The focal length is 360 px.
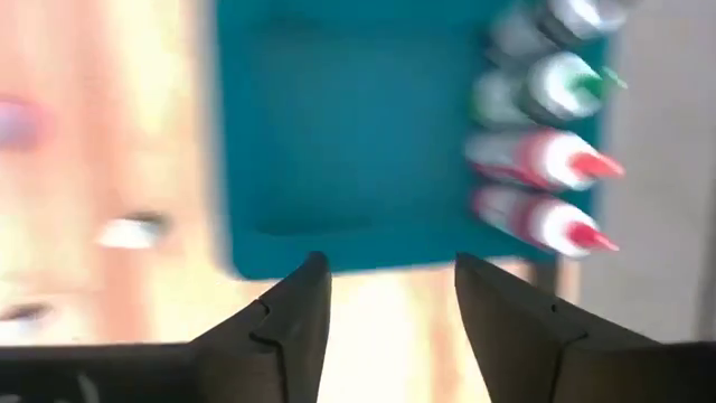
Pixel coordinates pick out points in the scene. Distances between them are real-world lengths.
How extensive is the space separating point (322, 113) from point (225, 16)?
91mm

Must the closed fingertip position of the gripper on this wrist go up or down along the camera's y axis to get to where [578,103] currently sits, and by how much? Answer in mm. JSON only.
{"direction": "up", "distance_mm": 74}

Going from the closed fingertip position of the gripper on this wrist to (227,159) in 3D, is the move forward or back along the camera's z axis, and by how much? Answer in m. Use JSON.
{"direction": "forward", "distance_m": 0.106}

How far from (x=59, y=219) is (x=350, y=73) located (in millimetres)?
234

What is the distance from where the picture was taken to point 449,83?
28.7cm

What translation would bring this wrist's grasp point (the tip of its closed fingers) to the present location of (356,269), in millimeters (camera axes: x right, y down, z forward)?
(-12, 24, 126)

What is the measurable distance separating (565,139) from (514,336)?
0.17 m

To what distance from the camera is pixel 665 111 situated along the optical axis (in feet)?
1.09

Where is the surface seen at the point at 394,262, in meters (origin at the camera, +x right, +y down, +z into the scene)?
(0.024, 0.040, 0.246)

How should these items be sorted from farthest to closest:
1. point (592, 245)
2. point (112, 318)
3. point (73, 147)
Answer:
1. point (112, 318)
2. point (73, 147)
3. point (592, 245)

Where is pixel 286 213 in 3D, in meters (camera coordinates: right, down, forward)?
(-0.056, 0.007, 0.280)

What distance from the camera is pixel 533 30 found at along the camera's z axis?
0.23m

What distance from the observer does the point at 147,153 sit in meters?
0.26

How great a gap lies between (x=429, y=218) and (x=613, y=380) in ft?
0.83

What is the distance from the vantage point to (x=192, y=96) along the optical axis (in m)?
0.26

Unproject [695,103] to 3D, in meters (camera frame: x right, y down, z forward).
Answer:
(0.314, -0.094, 0.336)

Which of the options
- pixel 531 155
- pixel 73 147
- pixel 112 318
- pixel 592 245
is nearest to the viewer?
pixel 592 245

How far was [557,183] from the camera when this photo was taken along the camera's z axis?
0.22m

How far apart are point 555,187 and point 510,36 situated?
113 millimetres

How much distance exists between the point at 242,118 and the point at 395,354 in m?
0.23

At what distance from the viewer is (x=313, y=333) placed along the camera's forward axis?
0.08 meters

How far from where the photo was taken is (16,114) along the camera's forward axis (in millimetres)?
241

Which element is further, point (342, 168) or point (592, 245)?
point (342, 168)

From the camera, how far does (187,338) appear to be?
0.28 metres

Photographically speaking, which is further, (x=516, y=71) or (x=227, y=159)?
(x=516, y=71)

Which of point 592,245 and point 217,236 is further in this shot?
point 217,236

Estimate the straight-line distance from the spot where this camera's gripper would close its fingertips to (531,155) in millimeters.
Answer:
159
